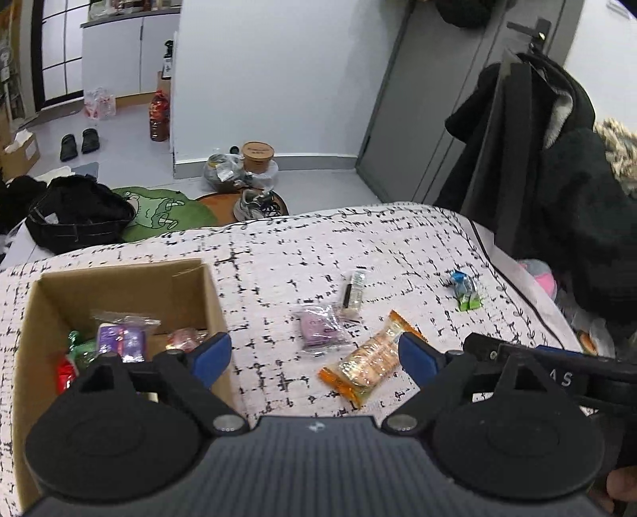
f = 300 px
Operator: Is the orange-ended cracker pack seen at (370, 360) more remote from the camera than the spot at (186, 174)?
Robot: No.
Operator: So how far away from us is the spot at (404, 48) in this picture in m?
Robot: 1.031m from the camera.
Operator: Quick one: the patterned bed cover seen at (303, 255) nearer the lens than the purple packet seen at (321, 328)?
Robot: No.
Operator: Does the shoe seen at (255, 203) appear deeper in the image than the blue-and-green wrapped snack seen at (464, 288)?
Robot: Yes.
Operator: Find the depth of the pinkish wrapper seen at (183, 338). (Unit: m)
Robot: It's about 0.220m away.
Operator: Quick check: how far is the patterned bed cover seen at (303, 255) from the shoe seen at (255, 203) in m?
Robot: I'd say 0.671m.
Operator: Depth reading at the spot at (256, 110) in m?
Robot: Close to 1.148m.
Operator: how much farther is the spot at (439, 90) compared to the spot at (239, 292)
(Unit: m)
Robot: That's about 0.629m.
